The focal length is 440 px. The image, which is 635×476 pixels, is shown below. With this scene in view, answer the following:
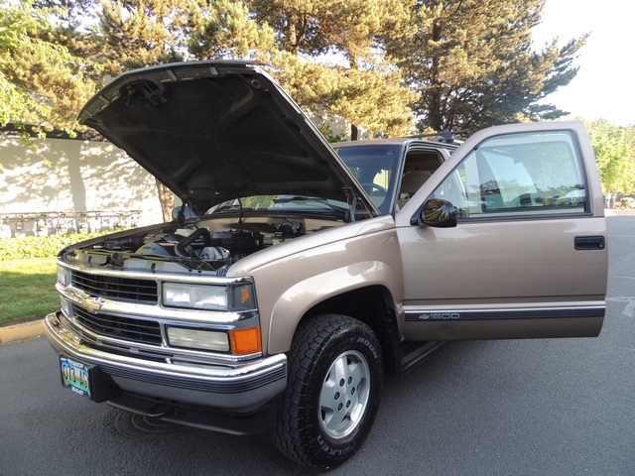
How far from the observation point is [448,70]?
63.6ft

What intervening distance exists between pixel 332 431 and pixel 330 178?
1.58m

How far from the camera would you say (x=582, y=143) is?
321 centimetres

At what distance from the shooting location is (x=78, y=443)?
9.45 ft

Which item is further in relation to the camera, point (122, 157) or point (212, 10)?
point (122, 157)

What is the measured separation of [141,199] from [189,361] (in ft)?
50.9

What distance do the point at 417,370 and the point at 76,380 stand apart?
106 inches

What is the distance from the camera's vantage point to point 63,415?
3.27m

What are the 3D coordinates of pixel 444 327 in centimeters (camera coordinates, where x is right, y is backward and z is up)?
(91, -316, -64)

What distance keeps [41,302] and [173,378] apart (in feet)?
15.6

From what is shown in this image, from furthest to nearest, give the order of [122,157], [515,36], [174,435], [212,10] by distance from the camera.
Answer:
[515,36]
[122,157]
[212,10]
[174,435]

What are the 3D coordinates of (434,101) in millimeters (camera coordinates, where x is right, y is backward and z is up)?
(5864, -22375, 6862)

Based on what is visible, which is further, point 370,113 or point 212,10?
point 370,113

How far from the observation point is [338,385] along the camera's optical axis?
8.46ft

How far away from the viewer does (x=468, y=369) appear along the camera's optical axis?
396 centimetres

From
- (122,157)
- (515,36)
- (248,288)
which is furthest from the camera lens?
(515,36)

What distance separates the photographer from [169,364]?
86.1 inches

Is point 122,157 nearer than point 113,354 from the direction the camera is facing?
No

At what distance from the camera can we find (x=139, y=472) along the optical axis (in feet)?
8.37

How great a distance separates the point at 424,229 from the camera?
305cm

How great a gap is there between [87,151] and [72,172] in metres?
0.83

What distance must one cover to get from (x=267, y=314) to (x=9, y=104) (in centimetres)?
675

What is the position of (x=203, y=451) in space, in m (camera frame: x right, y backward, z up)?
(-0.70, -2.76, -1.33)
